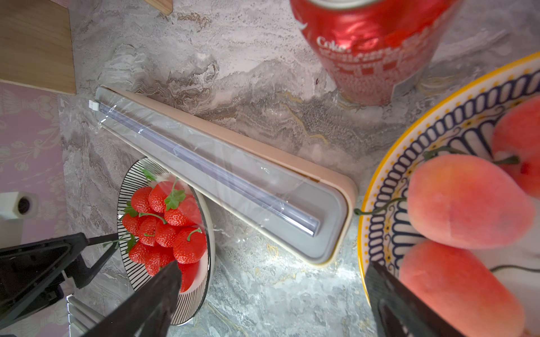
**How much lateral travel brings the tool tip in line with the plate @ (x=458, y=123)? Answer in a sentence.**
Centering the tool tip on the plate @ (x=458, y=123) calls for a sideways translation of 11.3cm to the right.

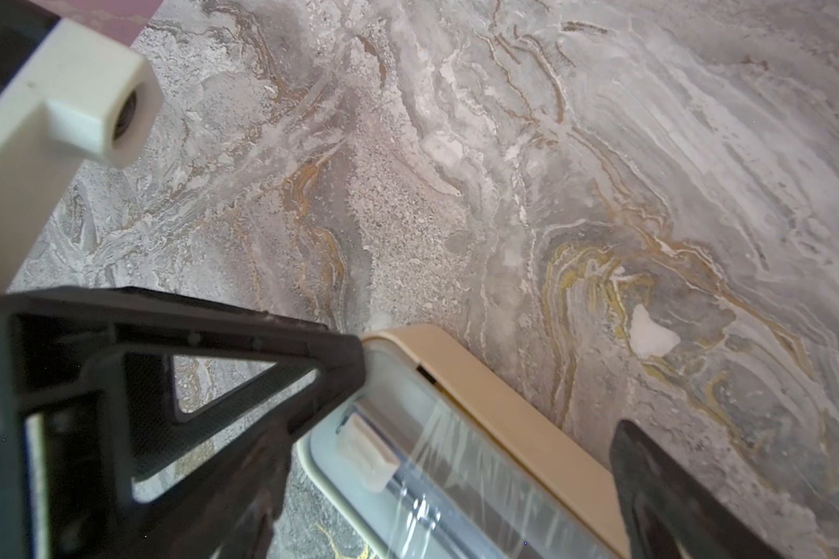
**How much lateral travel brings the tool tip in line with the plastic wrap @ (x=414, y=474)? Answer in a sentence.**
Centering the tool tip on the plastic wrap @ (x=414, y=474) calls for a sideways translation of 1.0cm to the left.

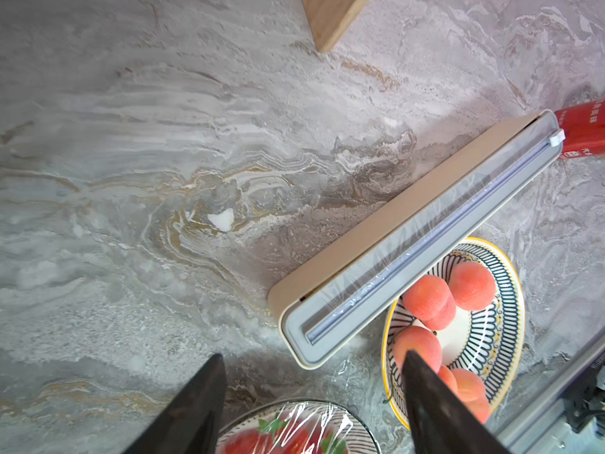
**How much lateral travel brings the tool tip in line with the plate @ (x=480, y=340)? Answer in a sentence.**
Centering the tool tip on the plate @ (x=480, y=340) calls for a sideways translation of 21.3cm to the right.

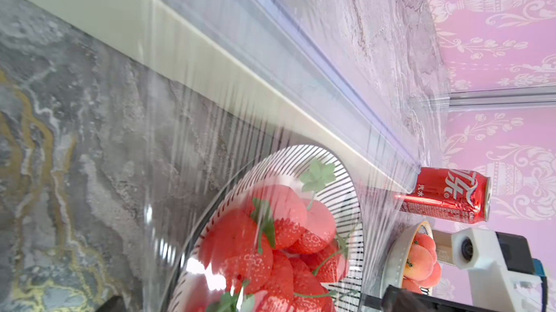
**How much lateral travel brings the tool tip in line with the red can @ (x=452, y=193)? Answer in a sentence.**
Centering the tool tip on the red can @ (x=452, y=193) calls for a sideways translation of 24.7cm to the right.

